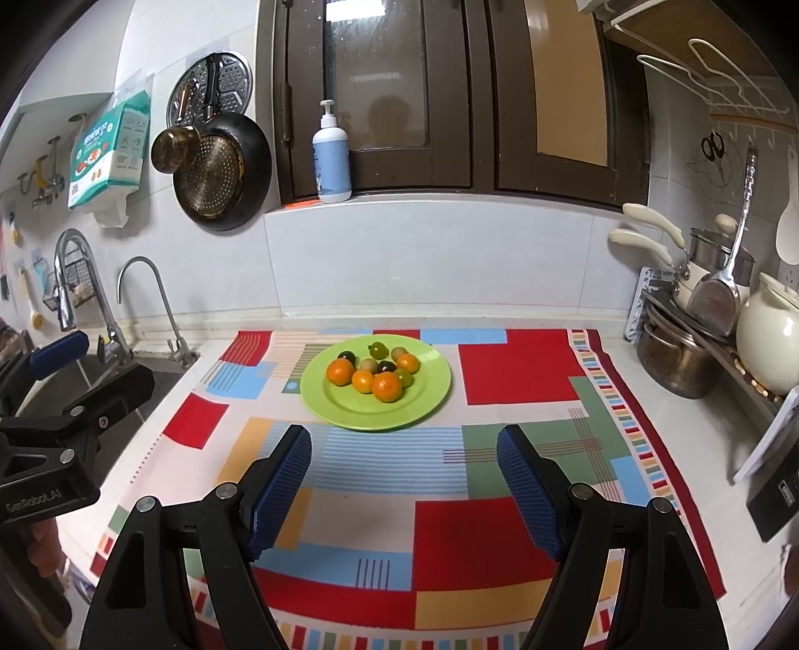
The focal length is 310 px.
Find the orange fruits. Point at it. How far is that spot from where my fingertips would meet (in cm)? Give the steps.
Where the fingertips would meet: pixel (406, 428), depth: about 12.9 cm
Orange fruits: pixel (386, 388), depth: about 39.8 cm
Forward = object depth - fingertip depth = 39.8 - 12.9 = 26.9 cm
Right of the fingertips: about -2.5 cm
Down from the fingertips: about 2.1 cm
Straight-line distance = sqrt(forward^2 + right^2 + down^2) = sqrt(26.9^2 + (-2.5)^2 + 2.1^2) = 27.1 cm
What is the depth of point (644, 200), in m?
0.452
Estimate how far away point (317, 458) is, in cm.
33.8
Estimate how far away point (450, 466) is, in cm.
32.5
